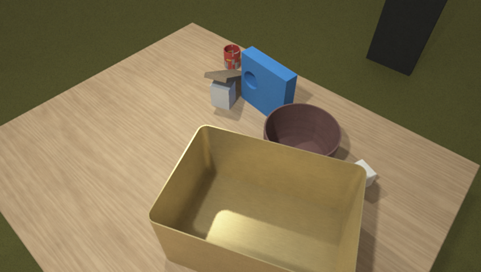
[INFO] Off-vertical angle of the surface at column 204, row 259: 0 deg
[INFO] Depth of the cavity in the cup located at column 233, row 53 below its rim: 5 cm
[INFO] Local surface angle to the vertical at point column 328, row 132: 6 deg
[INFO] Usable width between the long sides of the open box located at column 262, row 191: 21 cm
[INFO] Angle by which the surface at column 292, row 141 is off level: 0 deg
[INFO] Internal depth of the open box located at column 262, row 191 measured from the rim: 15 cm
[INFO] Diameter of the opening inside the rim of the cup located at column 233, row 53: 4 cm
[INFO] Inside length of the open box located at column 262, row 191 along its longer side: 30 cm
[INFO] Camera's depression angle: 49 deg
